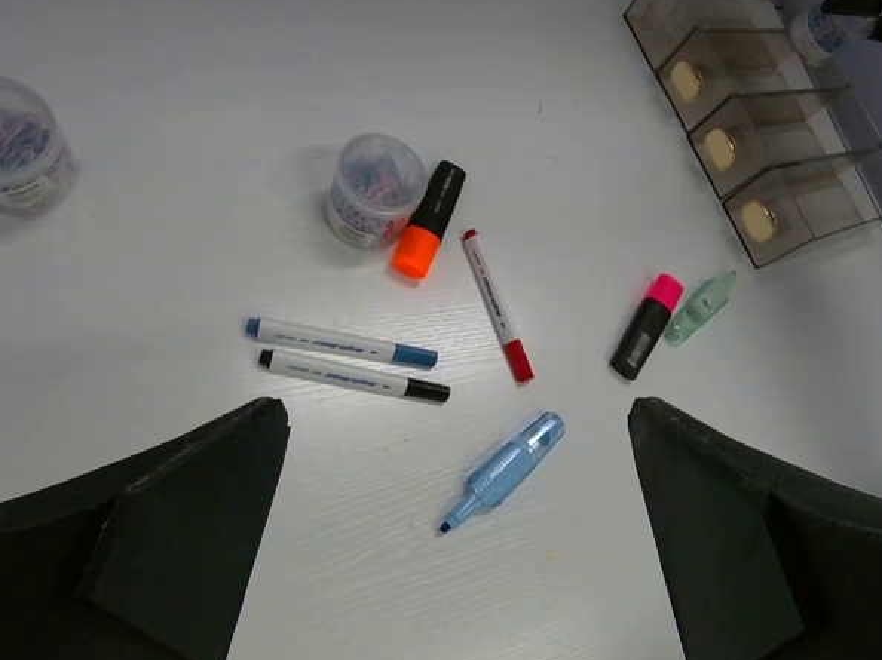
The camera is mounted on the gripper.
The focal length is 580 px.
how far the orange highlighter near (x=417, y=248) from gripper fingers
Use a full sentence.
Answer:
The distance separating the orange highlighter near (x=417, y=248) from the fingertips is 0.273 m.
